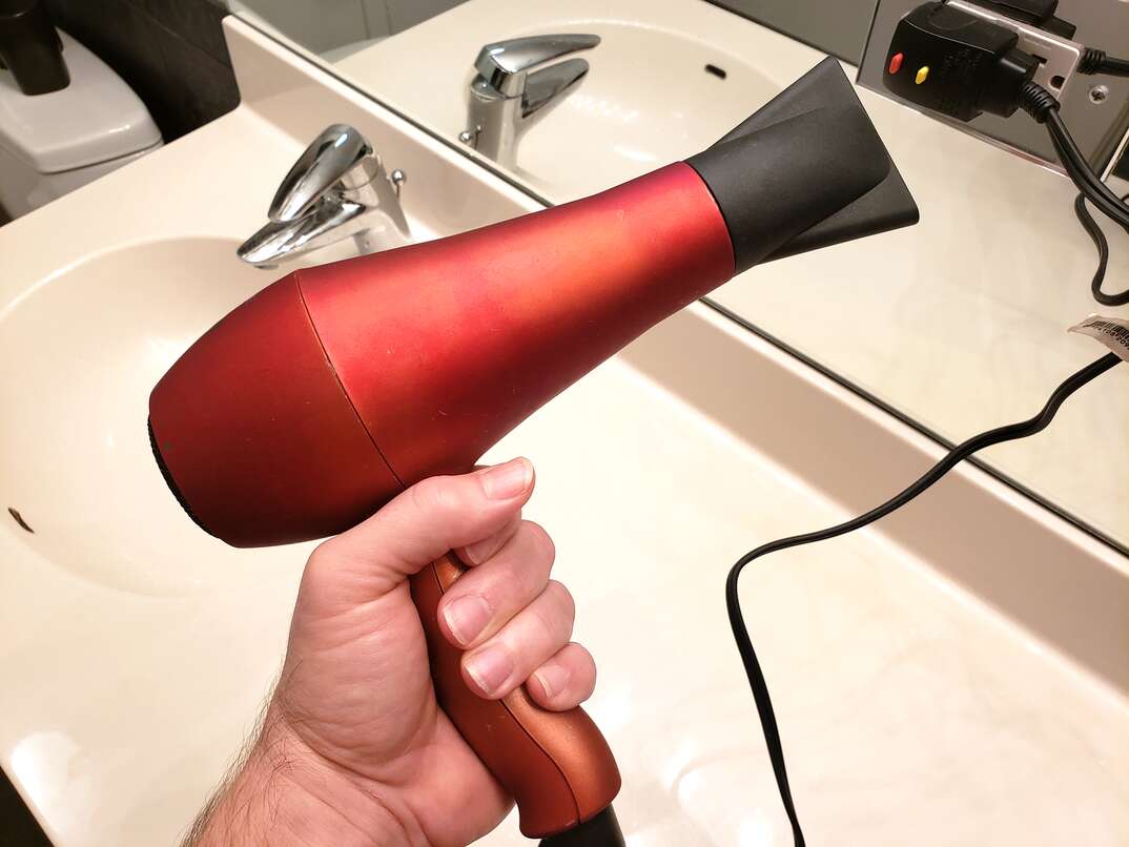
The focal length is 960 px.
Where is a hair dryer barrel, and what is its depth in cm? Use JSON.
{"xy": [489, 324], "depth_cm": 29.8}
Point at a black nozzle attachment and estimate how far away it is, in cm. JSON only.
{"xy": [804, 172], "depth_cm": 30.7}
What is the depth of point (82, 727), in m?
0.42
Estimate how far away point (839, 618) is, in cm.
45.2
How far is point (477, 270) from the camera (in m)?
0.30
